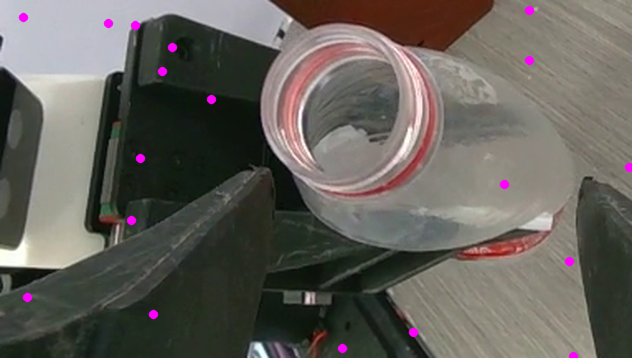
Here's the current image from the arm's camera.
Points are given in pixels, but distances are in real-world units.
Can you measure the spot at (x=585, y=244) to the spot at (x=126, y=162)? 13.4 centimeters.
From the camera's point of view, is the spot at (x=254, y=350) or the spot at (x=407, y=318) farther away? The spot at (x=254, y=350).
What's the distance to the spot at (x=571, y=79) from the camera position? 40.1 centimeters.
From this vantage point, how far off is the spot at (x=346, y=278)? 25.2 centimeters.
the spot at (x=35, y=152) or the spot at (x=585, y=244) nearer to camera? The spot at (x=585, y=244).
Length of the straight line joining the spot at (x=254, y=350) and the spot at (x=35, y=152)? 44.1 centimeters.
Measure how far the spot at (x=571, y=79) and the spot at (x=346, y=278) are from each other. 22.4 centimeters.
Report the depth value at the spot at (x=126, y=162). 21.5 centimeters.
